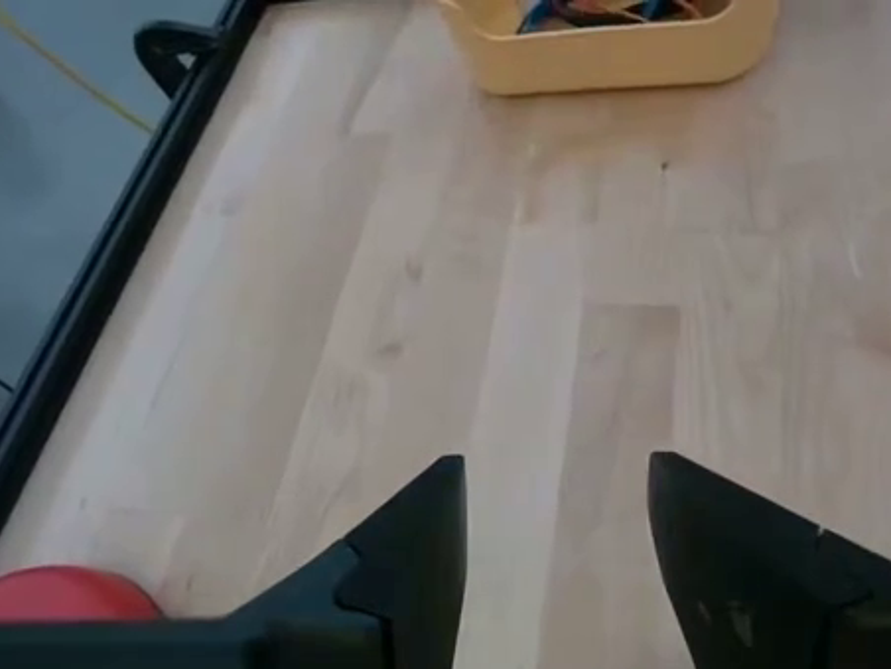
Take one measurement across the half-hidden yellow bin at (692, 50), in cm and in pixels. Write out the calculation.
Physical size ≈ 17.4 cm
Edges: (460, 47), (767, 47)
Size in pixels = 767 − 460 = 307 px
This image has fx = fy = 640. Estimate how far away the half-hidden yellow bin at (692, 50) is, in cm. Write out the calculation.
Depth = focal length × physical size / size in pixels = 640 × 17.4 / 307 = 36.3 cm
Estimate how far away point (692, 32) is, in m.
0.339
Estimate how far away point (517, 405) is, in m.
0.308
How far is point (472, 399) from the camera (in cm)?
31.5
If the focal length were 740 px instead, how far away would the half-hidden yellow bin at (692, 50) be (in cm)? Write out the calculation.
Depth = focal length × physical size / size in pixels = 740 × 17.4 / 307 = 41.9 cm
